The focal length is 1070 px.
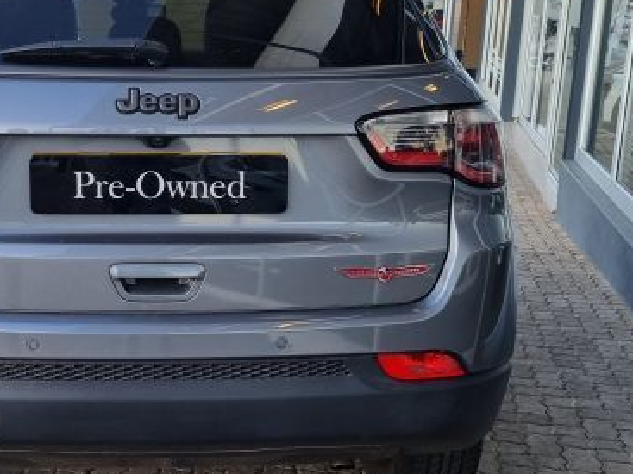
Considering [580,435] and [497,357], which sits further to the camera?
[580,435]

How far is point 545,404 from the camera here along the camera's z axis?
4715 millimetres

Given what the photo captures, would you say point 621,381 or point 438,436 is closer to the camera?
point 438,436

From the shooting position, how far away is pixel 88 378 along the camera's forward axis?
8.47 feet

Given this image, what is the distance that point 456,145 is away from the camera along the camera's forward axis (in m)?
2.79

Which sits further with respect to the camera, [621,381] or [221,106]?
[621,381]

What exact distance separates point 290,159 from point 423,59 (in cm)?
53

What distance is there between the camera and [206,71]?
268 centimetres

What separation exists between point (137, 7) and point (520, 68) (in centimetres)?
1156

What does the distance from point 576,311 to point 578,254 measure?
160cm

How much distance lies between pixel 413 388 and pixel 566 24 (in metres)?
8.21

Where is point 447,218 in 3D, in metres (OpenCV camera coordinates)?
(0.33, -0.05, 2.78)

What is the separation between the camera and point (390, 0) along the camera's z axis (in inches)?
118

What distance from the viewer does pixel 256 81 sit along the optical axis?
268 cm

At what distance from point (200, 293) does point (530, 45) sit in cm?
1098

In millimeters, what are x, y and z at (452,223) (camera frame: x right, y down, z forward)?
(339, -35, 2783)

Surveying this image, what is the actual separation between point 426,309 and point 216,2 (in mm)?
960

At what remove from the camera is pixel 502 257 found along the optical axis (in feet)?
9.46

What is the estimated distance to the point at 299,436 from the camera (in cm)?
273

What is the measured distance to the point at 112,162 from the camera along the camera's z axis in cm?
258

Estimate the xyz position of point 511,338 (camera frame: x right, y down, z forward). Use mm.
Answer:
(520, 276, 3001)
